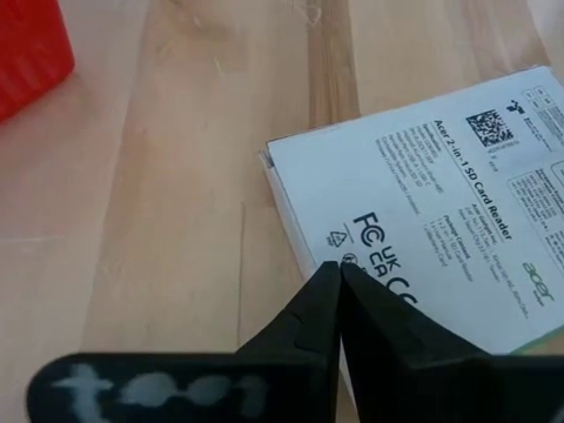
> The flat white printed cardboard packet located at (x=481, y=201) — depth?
About 11.8 centimetres.
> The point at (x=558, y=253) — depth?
About 11.3 centimetres.
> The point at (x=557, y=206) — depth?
About 11.8 centimetres.
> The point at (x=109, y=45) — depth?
About 16.0 centimetres.
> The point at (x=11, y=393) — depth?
About 11.2 centimetres.
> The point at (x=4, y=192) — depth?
About 13.5 centimetres.
